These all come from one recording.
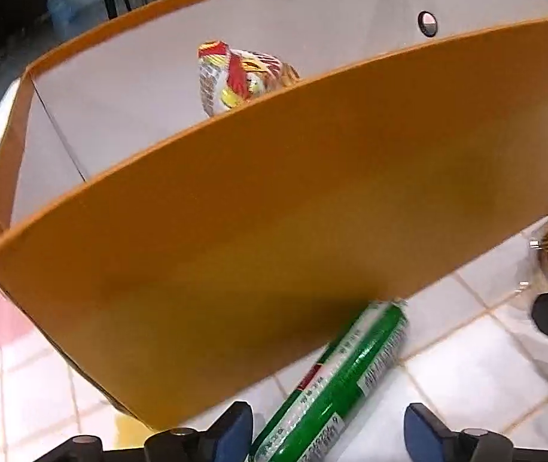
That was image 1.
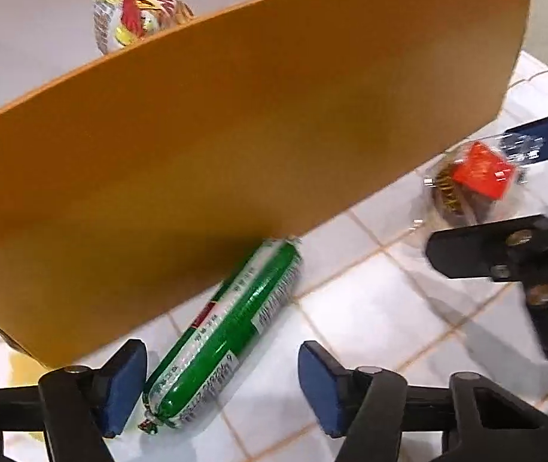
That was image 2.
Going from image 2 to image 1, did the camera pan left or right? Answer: left
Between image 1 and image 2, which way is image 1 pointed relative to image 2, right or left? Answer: left
